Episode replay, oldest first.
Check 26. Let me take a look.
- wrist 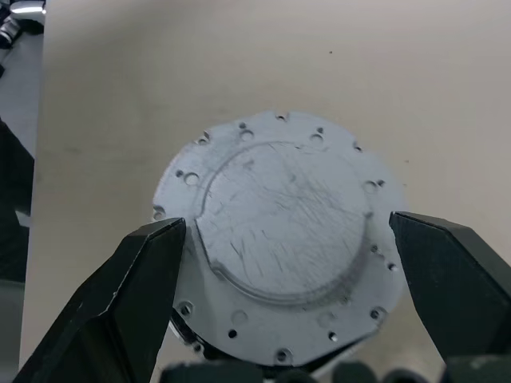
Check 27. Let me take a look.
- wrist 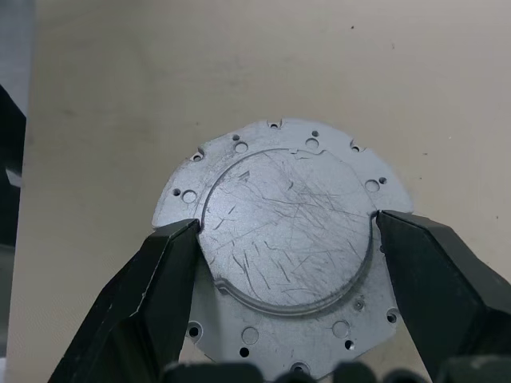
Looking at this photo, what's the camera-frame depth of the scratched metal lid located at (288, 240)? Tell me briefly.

Looks like 4 inches.

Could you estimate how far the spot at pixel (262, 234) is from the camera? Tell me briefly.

4 inches from the camera.

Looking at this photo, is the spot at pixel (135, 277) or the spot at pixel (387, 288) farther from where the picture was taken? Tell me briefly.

The spot at pixel (387, 288), I'd say.

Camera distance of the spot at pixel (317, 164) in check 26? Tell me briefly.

Somewhere near 4 inches.

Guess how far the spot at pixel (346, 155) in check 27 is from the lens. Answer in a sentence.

It's about 4 inches away.

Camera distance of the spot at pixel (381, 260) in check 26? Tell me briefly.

4 inches or so.

